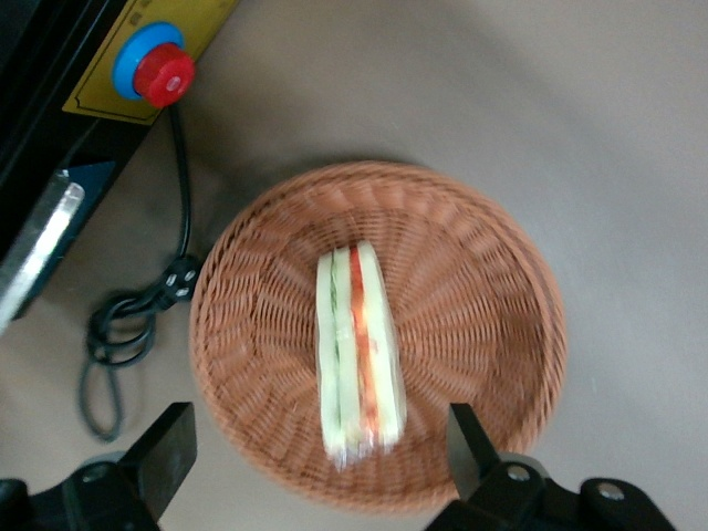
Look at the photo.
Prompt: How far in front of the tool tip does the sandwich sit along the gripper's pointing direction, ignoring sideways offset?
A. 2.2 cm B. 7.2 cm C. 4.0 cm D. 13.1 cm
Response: D

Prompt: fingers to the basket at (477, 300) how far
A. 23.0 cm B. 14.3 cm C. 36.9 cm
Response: A

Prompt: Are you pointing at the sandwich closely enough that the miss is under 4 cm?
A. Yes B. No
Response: A

